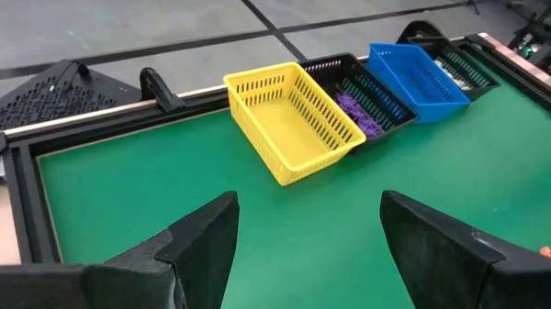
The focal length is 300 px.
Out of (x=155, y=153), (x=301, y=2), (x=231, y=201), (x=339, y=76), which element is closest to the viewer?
(x=231, y=201)

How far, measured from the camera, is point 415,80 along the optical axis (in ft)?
1.707

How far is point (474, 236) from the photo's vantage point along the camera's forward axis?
68 mm

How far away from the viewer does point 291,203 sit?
1.071 ft

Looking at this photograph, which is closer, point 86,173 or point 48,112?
point 86,173

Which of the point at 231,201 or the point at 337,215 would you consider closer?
the point at 231,201

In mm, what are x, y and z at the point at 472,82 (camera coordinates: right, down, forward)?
(369, -136, 544)

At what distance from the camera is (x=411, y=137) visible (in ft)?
1.469

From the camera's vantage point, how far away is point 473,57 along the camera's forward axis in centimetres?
68.4

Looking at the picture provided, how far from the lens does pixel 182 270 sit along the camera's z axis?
2.41 inches

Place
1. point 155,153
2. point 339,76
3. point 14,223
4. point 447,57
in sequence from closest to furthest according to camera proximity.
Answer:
point 14,223 → point 155,153 → point 339,76 → point 447,57

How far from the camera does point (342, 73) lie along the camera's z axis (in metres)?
0.453

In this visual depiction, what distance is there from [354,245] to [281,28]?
201.2 centimetres

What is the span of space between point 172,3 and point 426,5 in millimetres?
2576

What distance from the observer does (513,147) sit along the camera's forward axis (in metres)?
0.498

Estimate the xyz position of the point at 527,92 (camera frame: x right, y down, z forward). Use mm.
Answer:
(551, -137, 631)

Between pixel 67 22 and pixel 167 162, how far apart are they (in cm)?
180.7

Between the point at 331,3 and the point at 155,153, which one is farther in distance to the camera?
the point at 331,3

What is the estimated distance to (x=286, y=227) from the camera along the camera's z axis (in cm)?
30.7

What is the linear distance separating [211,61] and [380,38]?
1.418 m

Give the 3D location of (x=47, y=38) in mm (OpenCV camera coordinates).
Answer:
(-1151, -584, 1509)

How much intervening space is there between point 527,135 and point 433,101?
20.7 cm

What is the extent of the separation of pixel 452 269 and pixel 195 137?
12.52 inches
